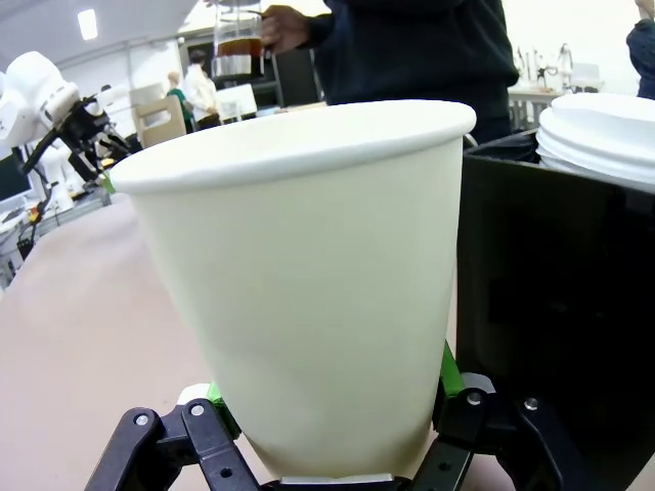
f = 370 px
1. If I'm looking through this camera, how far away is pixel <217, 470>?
Roughly 7.5 centimetres.
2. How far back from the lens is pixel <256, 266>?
6.0 centimetres or so.
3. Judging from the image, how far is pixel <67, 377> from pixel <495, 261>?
Straight line: 34.7 centimetres.
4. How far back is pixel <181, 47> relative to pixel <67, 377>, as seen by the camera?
524.5 centimetres behind.
